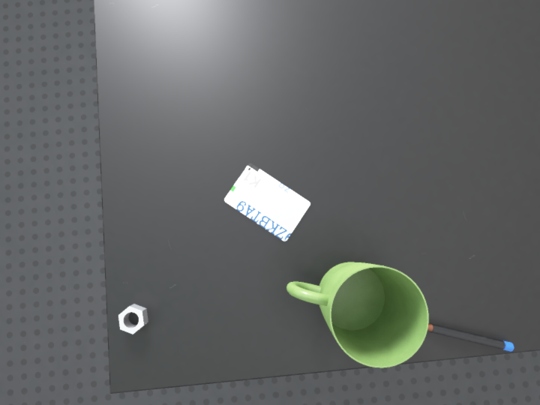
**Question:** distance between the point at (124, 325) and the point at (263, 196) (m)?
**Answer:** 0.206 m

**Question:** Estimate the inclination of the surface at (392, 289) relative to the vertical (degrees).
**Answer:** 3 degrees

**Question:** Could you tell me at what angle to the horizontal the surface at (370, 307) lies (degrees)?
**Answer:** 0 degrees

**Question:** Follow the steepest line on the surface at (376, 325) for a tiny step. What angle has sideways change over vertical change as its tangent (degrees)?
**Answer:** 5 degrees

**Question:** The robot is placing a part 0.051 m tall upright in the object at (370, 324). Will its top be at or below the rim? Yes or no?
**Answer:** Yes

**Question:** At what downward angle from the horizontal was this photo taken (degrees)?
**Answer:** 84 degrees

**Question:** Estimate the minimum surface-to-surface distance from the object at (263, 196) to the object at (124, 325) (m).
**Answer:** 0.148 m

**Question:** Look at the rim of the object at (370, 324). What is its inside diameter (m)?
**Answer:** 0.080 m

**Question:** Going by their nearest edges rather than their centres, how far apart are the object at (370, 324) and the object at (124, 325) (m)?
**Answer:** 0.161 m

